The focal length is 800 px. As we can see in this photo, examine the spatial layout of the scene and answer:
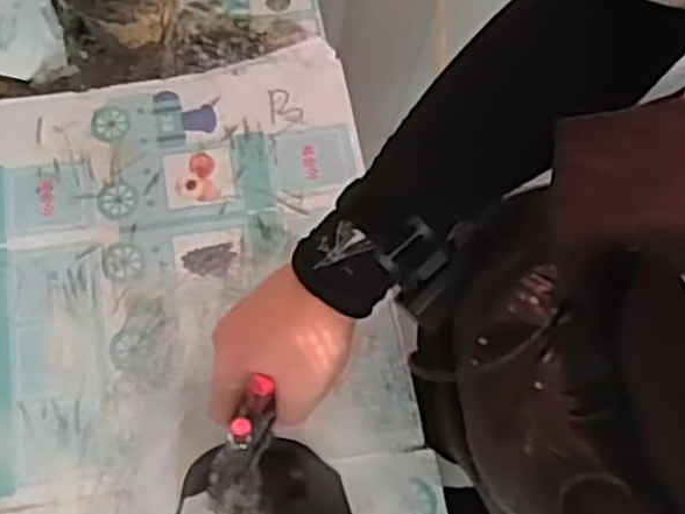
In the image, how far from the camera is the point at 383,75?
1.076 meters

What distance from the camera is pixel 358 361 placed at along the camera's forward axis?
2.394 feet

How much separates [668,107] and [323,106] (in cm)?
50.2

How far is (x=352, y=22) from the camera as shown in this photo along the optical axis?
1.014 m

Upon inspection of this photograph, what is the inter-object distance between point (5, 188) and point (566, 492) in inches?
22.15

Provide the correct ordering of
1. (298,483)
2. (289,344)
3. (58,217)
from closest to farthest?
(289,344) < (298,483) < (58,217)

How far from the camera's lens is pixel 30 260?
726 mm

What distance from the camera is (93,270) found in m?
0.729

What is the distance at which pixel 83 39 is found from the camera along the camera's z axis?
2.580 feet

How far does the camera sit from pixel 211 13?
2.723ft

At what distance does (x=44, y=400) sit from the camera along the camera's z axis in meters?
0.688

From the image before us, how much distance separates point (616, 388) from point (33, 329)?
50.5 centimetres

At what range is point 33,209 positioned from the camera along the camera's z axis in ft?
2.431

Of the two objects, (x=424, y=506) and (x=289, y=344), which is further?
(x=424, y=506)

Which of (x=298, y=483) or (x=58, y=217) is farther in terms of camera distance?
(x=58, y=217)

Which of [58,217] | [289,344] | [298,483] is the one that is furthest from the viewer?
[58,217]

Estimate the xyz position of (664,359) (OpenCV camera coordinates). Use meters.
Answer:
(0.143, 0.045, 0.384)

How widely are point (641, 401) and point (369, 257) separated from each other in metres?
0.157

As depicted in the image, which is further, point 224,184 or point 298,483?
point 224,184

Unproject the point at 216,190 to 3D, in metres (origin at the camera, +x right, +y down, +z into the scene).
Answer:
(-0.124, -0.065, 0.767)

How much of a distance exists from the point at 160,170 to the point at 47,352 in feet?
0.667

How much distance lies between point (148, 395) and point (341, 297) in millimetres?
293

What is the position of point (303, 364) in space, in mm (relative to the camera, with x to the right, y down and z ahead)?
(-24, 64, 484)
